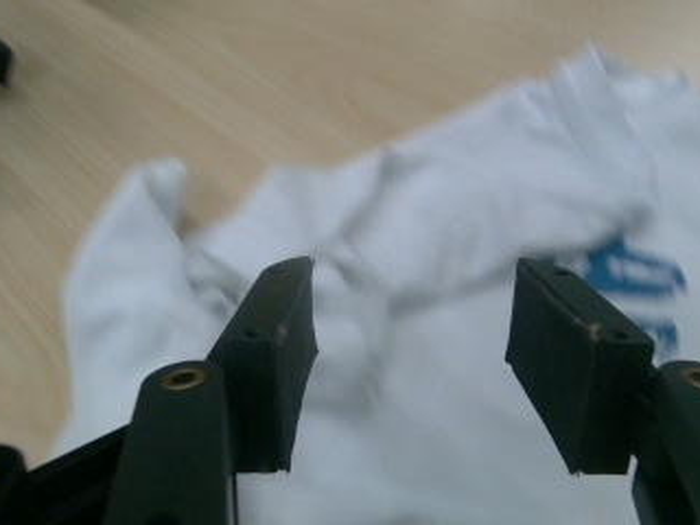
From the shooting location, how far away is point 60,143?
0.239 m

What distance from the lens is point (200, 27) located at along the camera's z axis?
11.17 inches

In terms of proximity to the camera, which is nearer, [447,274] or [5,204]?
[447,274]

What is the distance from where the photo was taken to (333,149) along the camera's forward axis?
22.2 centimetres

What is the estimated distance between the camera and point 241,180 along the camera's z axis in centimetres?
21.6

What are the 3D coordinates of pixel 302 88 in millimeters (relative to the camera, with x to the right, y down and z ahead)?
(-24, -90, 247)

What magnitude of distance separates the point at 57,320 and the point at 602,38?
11.58 inches

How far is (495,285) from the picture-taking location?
0.574 ft

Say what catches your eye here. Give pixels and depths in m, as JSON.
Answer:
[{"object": "cloth", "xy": [519, 165], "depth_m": 0.204}]

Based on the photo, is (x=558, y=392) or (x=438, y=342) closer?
(x=558, y=392)

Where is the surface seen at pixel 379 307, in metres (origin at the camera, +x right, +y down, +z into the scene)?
(0.011, 0.016, 0.174)

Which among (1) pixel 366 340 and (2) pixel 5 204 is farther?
(2) pixel 5 204

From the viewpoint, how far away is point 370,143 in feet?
0.728

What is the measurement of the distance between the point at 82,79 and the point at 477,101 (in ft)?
0.702

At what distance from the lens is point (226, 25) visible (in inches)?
11.17

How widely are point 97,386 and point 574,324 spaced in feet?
0.484

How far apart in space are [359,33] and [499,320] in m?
0.187

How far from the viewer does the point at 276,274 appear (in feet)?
0.315
